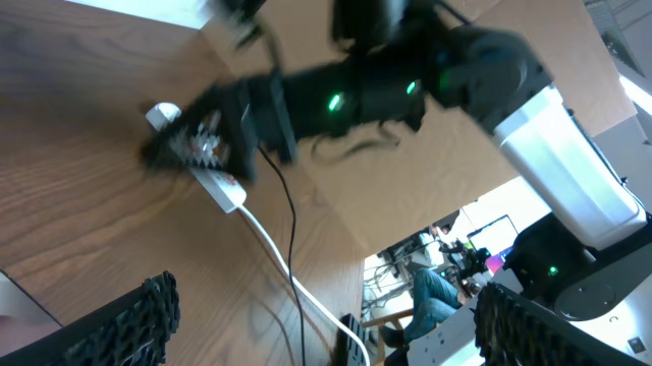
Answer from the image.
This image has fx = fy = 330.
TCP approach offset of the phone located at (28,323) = 11.0 centimeters
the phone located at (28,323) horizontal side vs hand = left
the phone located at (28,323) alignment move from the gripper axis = left 23.4 centimeters, down 13.9 centimeters
